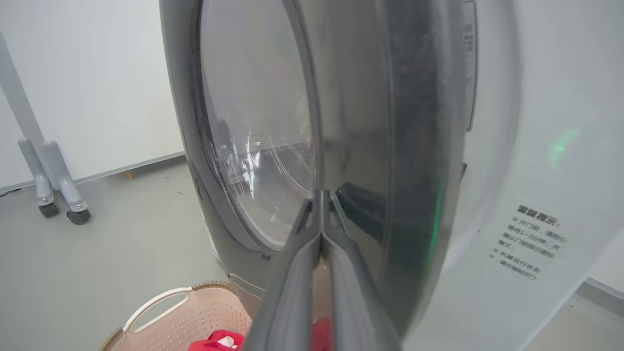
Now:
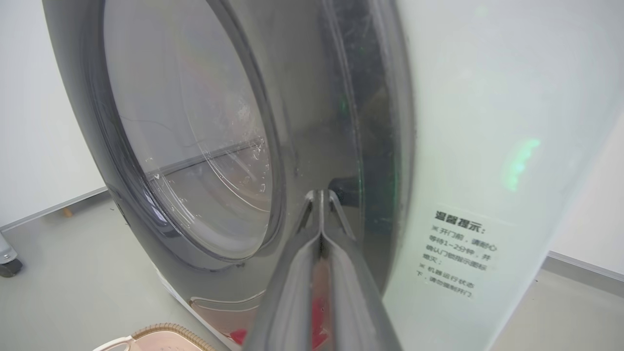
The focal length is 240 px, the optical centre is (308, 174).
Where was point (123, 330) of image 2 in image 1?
[174, 283]
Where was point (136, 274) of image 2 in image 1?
[186, 237]
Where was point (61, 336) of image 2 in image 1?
[120, 281]
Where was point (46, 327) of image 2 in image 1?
[108, 272]
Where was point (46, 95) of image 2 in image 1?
[123, 68]
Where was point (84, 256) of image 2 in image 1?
[143, 215]
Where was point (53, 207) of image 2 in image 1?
[119, 169]
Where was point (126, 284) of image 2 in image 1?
[177, 245]
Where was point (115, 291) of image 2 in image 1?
[168, 249]
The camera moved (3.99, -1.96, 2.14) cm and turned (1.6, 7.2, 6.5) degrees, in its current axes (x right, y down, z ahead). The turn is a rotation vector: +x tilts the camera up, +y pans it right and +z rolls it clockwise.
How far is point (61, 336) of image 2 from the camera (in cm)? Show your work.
Same point in image 1: (120, 281)
Lens distortion: too large to triangulate
Estimated depth ≈ 48.0 cm
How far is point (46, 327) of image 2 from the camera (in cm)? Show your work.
Same point in image 1: (108, 272)
Lens distortion: too large to triangulate
Estimated depth ≈ 49.2 cm
